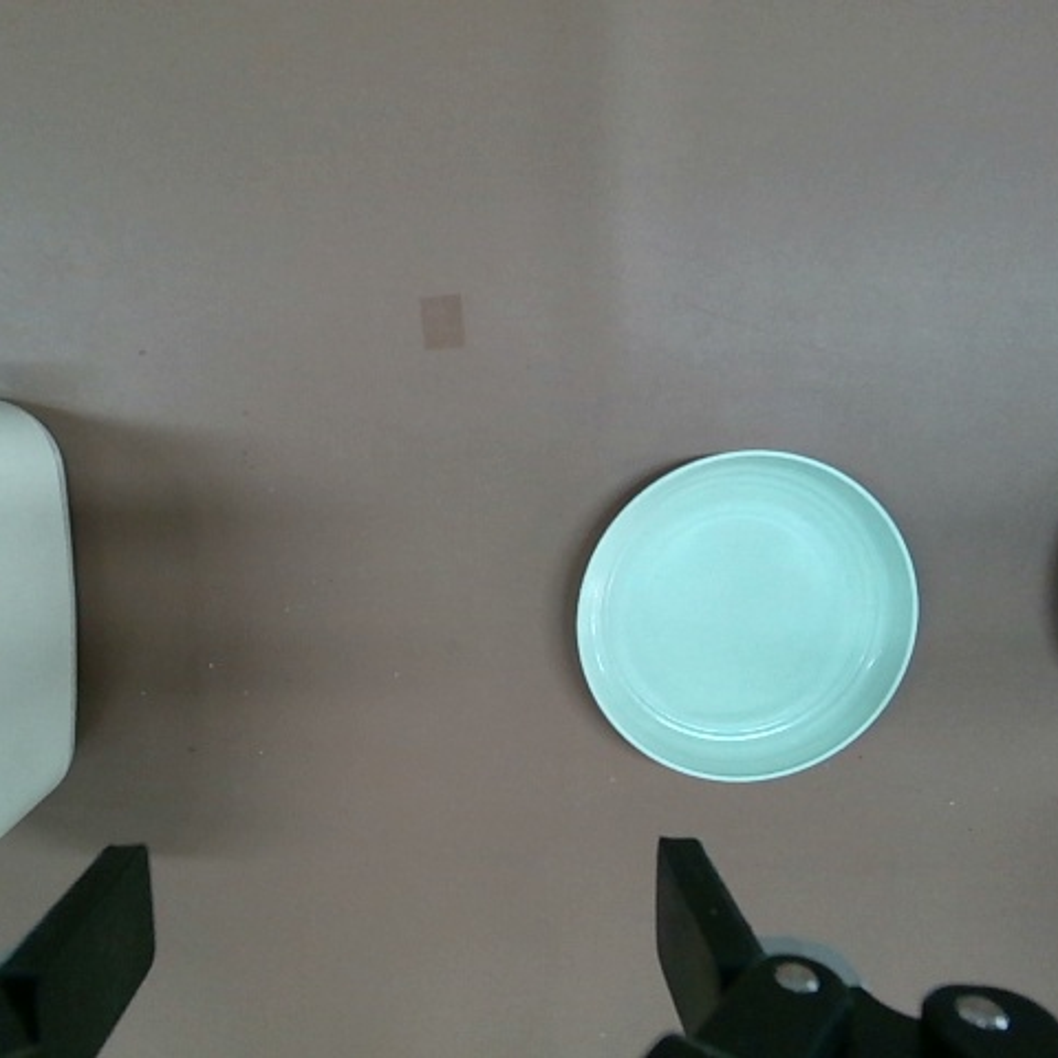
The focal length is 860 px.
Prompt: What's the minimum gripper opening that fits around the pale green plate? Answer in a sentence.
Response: The physical width of the pale green plate comes out to 198 mm.

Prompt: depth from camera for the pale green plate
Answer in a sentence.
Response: Along the camera's viewing axis, the pale green plate is 511 mm out.

